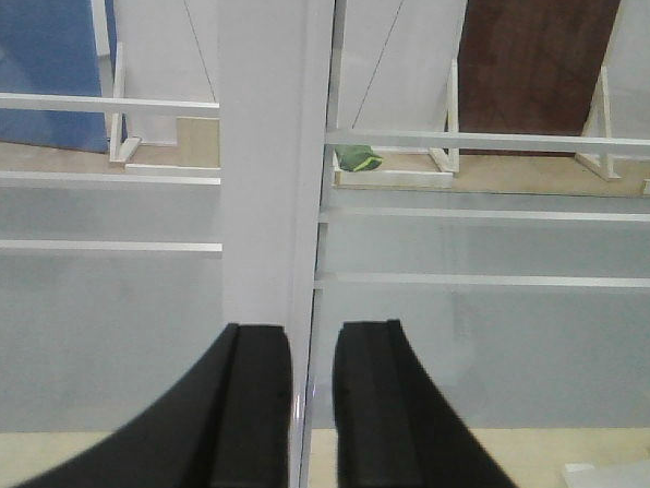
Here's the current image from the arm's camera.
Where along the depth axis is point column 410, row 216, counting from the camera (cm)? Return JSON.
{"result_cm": 48}
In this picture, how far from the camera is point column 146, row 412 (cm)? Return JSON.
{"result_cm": 8}
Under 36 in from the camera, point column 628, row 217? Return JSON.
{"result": true}
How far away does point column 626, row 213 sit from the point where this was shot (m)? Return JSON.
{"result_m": 0.47}
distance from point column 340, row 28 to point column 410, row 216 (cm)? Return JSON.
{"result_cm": 17}
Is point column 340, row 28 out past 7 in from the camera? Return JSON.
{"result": true}
